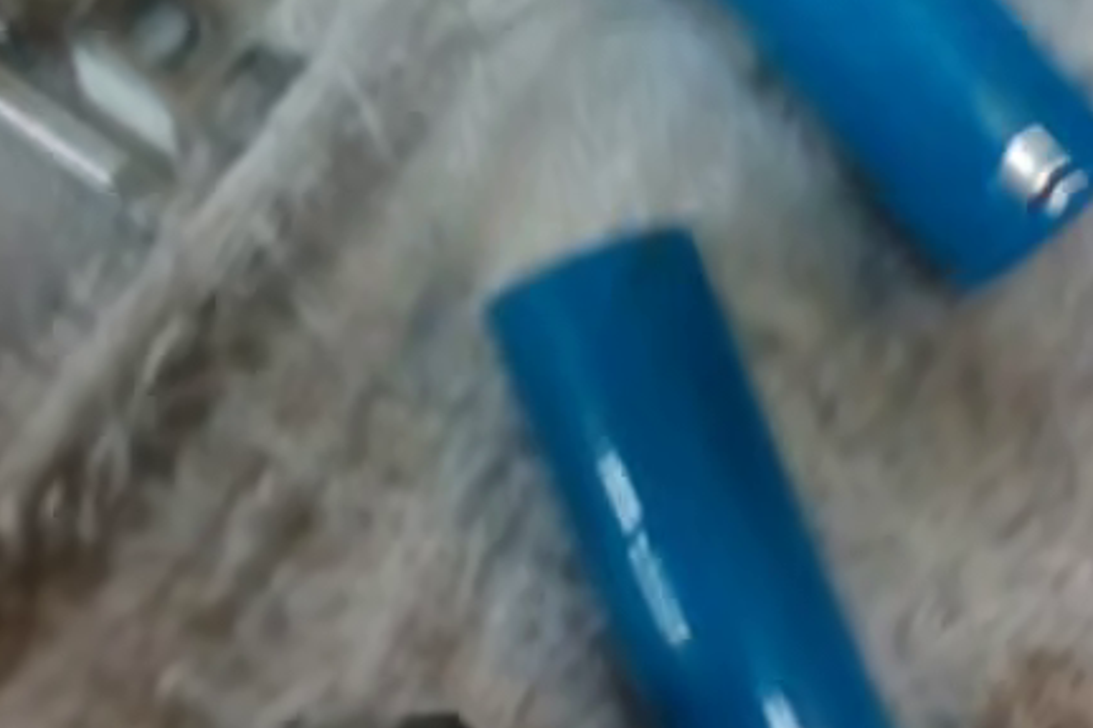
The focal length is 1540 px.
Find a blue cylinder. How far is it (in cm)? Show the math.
Location: (734, 637)
Edge pixels: (621, 649), (821, 568)
Size in pixels = sqrt((821 - 621)^2 + (649 - 568)^2) = 216 px
Physical size: about 1.6 cm
Distance = focal length * physical size / size in pixels = 1540 * 1.6 / 216 = 11.4 cm
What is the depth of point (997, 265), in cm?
12.6
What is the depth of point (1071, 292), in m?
0.14
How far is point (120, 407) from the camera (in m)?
0.12
